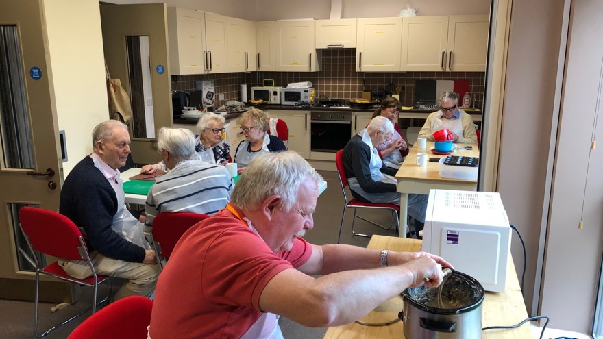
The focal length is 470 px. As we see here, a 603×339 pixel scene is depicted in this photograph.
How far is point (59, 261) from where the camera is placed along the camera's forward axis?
2.57 meters

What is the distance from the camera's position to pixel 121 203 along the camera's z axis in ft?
8.50

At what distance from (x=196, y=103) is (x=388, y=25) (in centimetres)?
272

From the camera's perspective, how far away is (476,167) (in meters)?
3.15

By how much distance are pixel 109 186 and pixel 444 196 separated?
65.0 inches

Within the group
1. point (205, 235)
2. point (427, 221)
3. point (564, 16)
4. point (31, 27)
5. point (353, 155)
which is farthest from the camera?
point (353, 155)

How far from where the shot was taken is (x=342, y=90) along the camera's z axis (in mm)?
7027

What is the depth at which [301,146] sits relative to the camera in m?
6.68

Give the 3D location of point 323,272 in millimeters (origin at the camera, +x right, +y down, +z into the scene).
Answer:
(74, 356, 1610)

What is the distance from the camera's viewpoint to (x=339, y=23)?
6.38 m

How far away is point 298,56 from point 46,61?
14.3 feet

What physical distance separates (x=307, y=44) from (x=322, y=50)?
1.19 ft

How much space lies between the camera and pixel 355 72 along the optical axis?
6.91 m

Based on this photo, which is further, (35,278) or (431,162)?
(431,162)

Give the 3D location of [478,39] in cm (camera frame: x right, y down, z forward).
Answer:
(223, -164, 589)

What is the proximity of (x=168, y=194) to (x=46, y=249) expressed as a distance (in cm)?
70

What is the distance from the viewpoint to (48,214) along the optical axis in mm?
2223

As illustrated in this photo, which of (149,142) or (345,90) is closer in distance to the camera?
(149,142)

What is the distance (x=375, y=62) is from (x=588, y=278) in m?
4.46

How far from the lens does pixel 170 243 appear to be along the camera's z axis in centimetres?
230

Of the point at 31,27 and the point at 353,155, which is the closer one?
the point at 31,27

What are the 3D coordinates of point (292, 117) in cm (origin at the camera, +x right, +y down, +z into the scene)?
(-12, -74, 662)

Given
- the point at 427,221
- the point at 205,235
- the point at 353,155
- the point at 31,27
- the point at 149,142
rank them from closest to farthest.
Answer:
the point at 205,235 < the point at 427,221 < the point at 31,27 < the point at 353,155 < the point at 149,142
